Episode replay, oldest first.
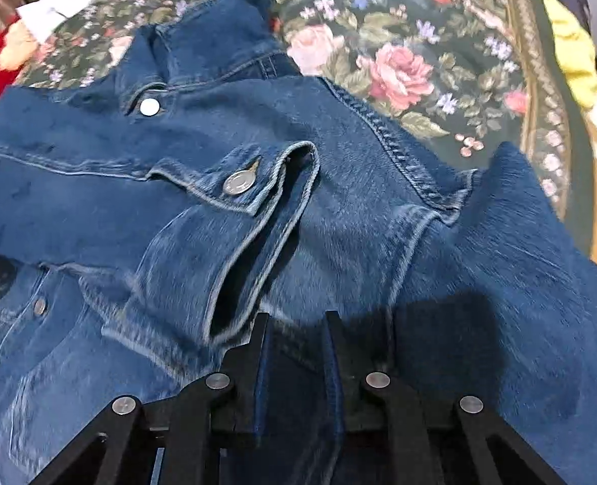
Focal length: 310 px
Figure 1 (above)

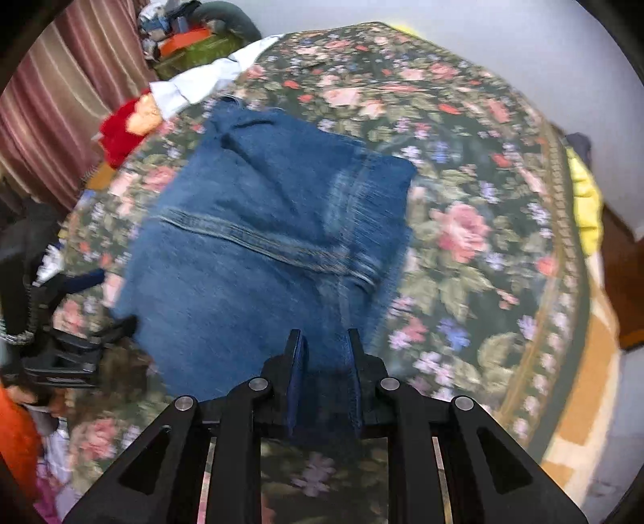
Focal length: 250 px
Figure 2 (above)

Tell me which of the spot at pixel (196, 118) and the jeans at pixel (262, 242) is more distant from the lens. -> The spot at pixel (196, 118)
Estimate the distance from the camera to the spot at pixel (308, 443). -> Approximately 11.9 cm
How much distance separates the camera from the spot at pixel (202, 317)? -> Approximately 12.8 cm
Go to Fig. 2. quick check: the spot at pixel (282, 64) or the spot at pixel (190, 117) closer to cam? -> The spot at pixel (190, 117)
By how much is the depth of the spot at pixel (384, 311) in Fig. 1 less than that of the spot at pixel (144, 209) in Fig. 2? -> 18.1 cm
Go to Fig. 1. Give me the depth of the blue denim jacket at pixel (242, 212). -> Approximately 13.3 cm
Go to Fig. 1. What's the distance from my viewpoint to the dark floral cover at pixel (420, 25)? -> Approximately 19.1 cm
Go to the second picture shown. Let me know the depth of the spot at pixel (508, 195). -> Approximately 18.9 cm
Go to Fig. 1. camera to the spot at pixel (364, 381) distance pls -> Approximately 7.4 cm
